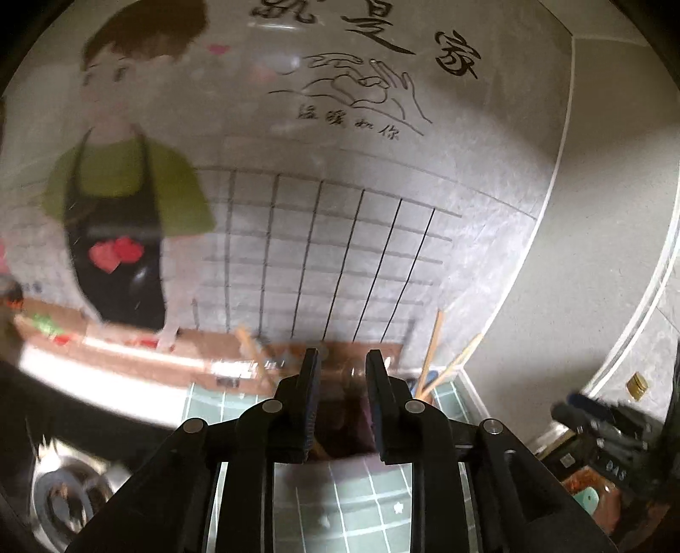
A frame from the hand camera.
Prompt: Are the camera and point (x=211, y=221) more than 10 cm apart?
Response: yep

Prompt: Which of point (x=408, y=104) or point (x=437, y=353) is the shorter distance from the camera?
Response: point (x=408, y=104)

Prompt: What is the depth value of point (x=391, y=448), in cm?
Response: 6.8 cm

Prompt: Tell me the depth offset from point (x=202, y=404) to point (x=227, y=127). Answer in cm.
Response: -12.2 cm

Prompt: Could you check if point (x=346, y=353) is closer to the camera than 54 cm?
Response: yep

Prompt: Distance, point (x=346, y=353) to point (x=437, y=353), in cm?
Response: 15.6 cm

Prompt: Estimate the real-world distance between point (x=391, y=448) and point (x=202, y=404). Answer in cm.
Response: 33.7 cm

